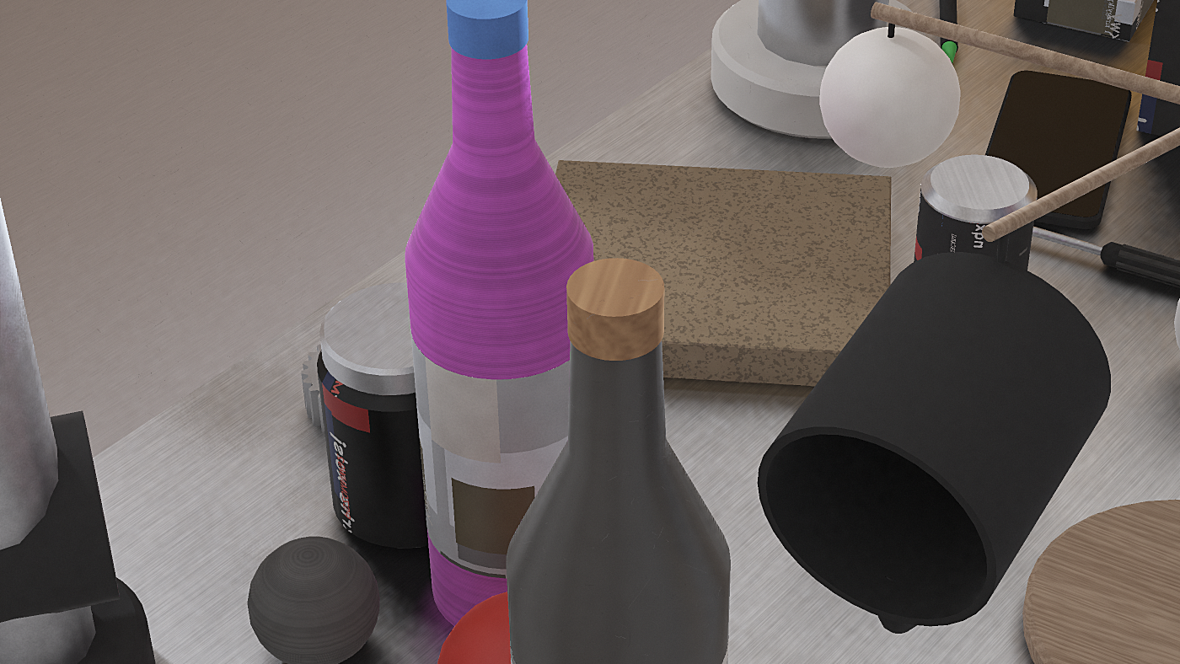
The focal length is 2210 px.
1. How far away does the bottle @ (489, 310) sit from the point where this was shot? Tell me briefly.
That's 860 mm.
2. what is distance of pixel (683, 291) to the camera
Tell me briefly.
About 1136 mm.
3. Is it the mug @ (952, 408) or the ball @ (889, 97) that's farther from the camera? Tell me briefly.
The ball.
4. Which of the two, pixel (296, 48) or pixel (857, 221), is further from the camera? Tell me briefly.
My answer is pixel (296, 48).
